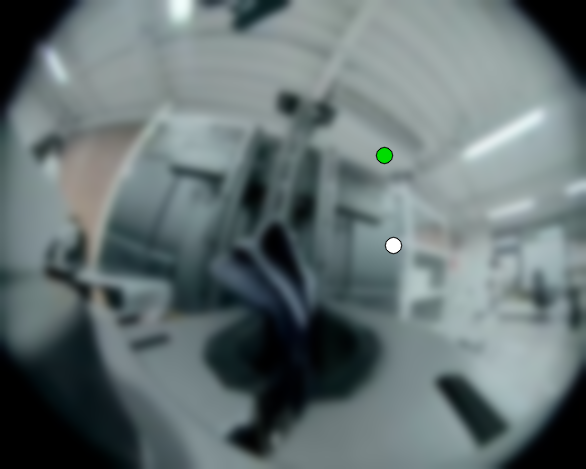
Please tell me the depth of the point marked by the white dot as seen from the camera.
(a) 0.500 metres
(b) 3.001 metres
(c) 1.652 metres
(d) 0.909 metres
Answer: a
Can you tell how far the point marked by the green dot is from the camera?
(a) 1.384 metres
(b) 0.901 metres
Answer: a
